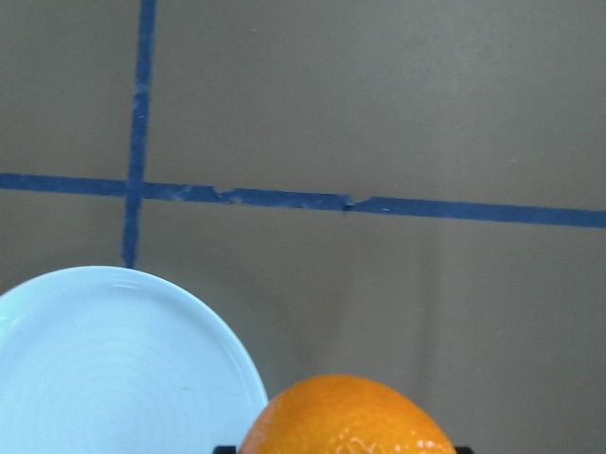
**how far away is the spot at pixel (571, 300) from the camera in this shot
Report lengths in cm.**
24.9 cm

**Let me know the depth of the spot at pixel (159, 43). Report lengths in cm.**
26.6 cm

**how far away is the spot at pixel (187, 15) from the camera in this shot
Report lengths in cm.**
26.7 cm

**Measure the spot at pixel (51, 351) to the spot at pixel (571, 300), straight line. Report lengths in cm.**
30.0 cm

**From the camera, how far is the spot at pixel (51, 351)? Report lengths in cm.**
25.3 cm

**Tell me how far it is between the spot at pixel (163, 136) and the spot at pixel (187, 15). Report lengths in cm.**
7.6 cm

**Range to the spot at pixel (163, 136)? Report lengths in cm.**
26.2 cm

